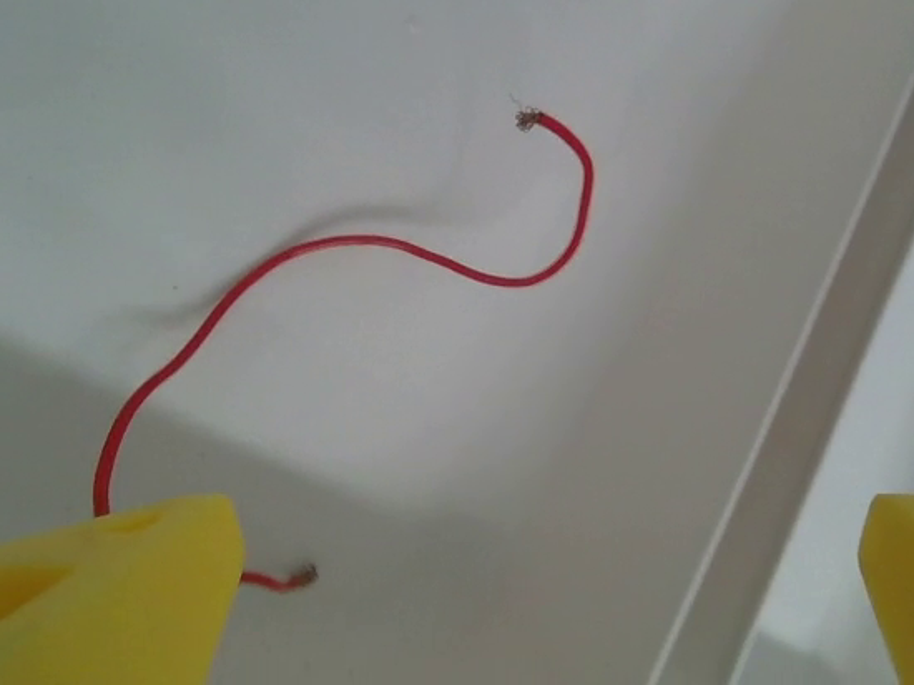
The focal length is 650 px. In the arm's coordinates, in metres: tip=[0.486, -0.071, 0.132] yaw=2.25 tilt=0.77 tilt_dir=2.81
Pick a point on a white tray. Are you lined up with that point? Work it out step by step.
White tray: pixel (241, 68)
Spot straight below the gripper: (296, 395)
Error right in the picture ≈ -0.012 m
Error up in the picture ≈ 0.085 m
Picture right, in the arm's axes = (cos(yaw), sin(yaw)) = (cos(2.25), sin(2.25)) = (-0.628, 0.778)
Picture up, in the arm's axes = (-sin(yaw), cos(yaw)) = (-0.778, -0.628)
Move = error right * picture right + error up * picture up = -0.012 * (-0.628, 0.778) + 0.085 * (-0.778, -0.628) = (-0.059, -0.063) m
Target = tip + move = (0.486, -0.071) + (-0.059, -0.063) = (0.427, -0.134) m
Distance to move = sqrt((-0.059)^2 + (-0.063)^2) = 0.086 m
Lined up (within 0.02 m)? 0.086 >= 0.02, so no
